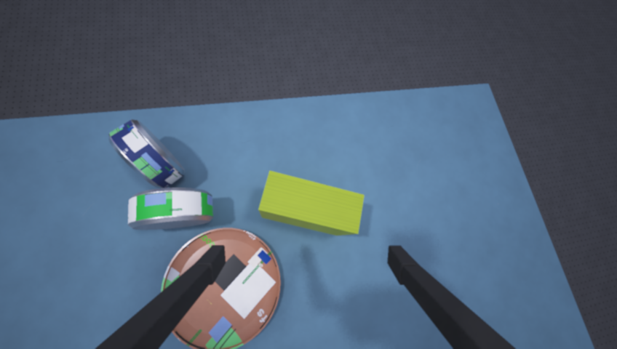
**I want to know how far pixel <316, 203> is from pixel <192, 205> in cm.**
13.2

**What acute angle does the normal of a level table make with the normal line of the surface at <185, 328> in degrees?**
27

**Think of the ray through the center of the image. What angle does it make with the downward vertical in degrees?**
17

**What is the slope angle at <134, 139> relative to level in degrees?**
1

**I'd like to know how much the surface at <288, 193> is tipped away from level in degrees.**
0

